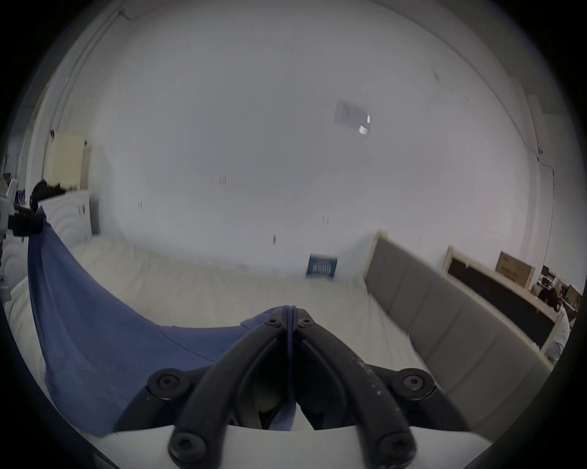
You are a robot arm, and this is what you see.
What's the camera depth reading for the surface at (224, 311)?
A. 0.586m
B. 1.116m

A. 0.586m

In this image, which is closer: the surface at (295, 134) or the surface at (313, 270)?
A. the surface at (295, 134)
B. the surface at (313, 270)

A. the surface at (295, 134)

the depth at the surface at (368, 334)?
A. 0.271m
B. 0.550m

B. 0.550m

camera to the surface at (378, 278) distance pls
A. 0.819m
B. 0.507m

A. 0.819m

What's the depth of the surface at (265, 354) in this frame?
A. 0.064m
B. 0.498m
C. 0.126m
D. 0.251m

A. 0.064m

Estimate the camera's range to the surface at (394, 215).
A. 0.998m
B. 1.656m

A. 0.998m

